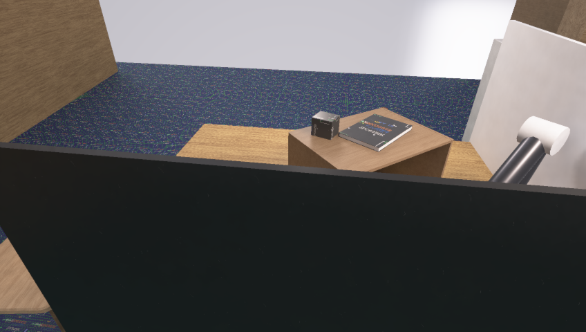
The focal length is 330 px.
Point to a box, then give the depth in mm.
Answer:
(325,125), 980 mm

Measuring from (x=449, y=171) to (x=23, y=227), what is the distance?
1.488m

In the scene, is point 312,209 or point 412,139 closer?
point 312,209

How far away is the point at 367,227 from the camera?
601 mm

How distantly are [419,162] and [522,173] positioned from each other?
11.63 inches

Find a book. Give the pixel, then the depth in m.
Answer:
(375, 132), 1.011 m

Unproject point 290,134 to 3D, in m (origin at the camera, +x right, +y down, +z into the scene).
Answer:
(-0.008, -0.099, 1.028)

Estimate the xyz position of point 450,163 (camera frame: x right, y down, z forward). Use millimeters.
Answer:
(727, -11, 1505)

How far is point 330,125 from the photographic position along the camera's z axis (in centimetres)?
97.0

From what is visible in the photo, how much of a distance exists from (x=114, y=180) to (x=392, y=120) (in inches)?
33.06

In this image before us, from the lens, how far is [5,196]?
69.3cm

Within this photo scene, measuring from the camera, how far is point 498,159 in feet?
4.557

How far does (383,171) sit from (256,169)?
0.854 metres

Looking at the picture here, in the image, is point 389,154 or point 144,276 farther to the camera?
point 389,154

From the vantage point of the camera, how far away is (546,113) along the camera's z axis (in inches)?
43.33

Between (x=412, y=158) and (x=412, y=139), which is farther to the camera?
(x=412, y=158)

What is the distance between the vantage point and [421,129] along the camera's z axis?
3.489ft

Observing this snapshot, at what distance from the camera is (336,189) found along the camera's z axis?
0.565m

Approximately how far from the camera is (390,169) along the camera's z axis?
126.5 centimetres
